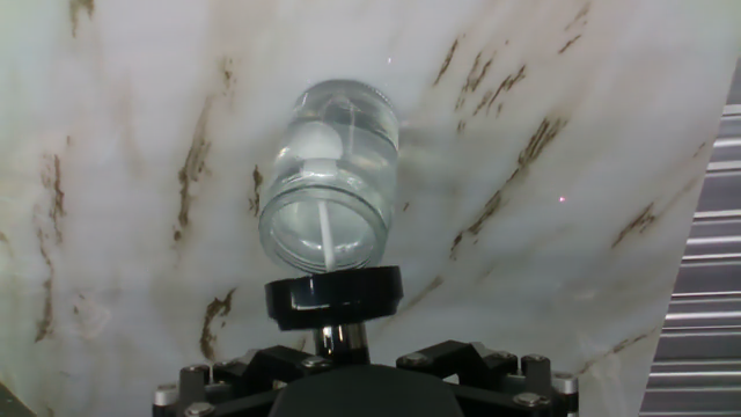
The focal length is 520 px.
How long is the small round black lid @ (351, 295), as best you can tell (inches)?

close to 2.4 in

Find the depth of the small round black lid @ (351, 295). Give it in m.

About 0.219 m from the camera.

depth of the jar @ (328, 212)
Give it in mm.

Roughly 240 mm from the viewpoint.

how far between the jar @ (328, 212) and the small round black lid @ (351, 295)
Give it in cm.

About 4.2 cm apart.

